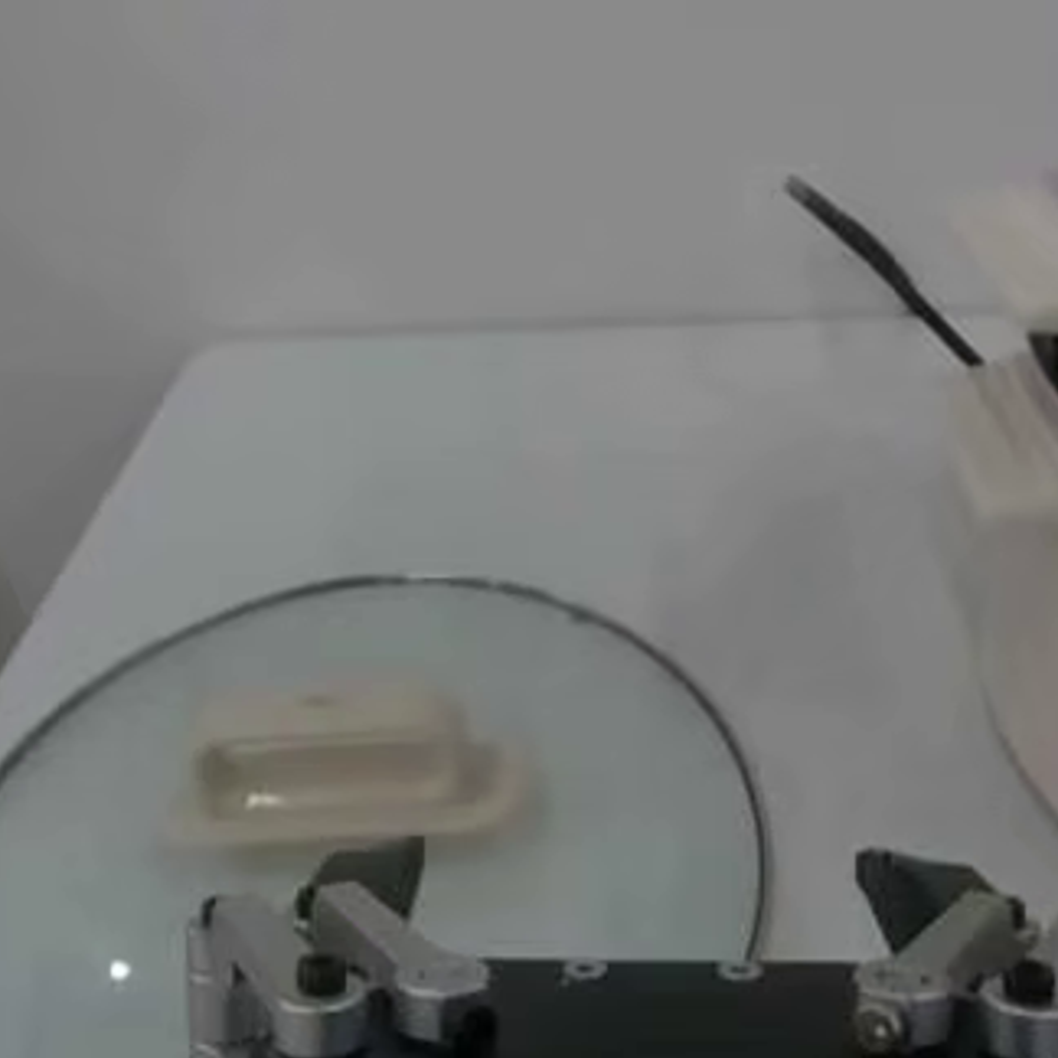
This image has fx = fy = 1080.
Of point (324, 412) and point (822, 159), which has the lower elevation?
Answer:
Point (324, 412) is lower.
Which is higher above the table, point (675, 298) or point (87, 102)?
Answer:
It's point (87, 102).
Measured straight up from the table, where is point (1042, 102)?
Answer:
It's 12.0 cm up.
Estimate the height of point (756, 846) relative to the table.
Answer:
It's 0.0 cm up.
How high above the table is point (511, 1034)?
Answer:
It's 17.9 cm up.
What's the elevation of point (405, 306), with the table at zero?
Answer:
It's 1.8 cm up.
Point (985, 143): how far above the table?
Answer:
Its height is 9.9 cm.
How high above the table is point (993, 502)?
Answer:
Its height is 12.3 cm.
